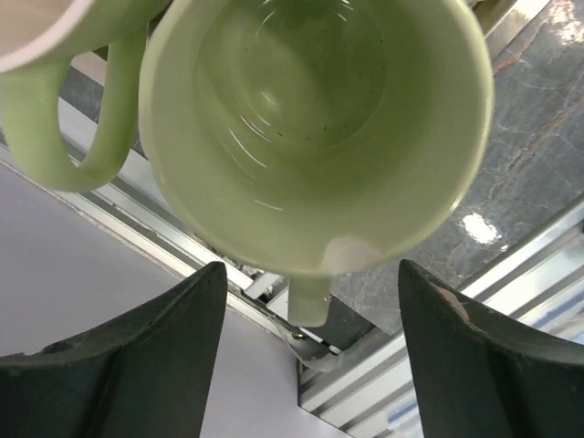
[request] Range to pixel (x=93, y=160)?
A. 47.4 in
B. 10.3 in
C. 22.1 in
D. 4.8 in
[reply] D
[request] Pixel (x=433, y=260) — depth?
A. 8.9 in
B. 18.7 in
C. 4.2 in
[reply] A
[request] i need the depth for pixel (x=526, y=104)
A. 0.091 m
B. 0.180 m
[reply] B
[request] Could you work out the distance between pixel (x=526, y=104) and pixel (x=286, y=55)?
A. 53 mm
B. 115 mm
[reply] B
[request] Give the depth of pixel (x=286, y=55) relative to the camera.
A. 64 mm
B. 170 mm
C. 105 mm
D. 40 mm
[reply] B
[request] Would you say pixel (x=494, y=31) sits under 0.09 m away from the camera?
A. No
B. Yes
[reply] A
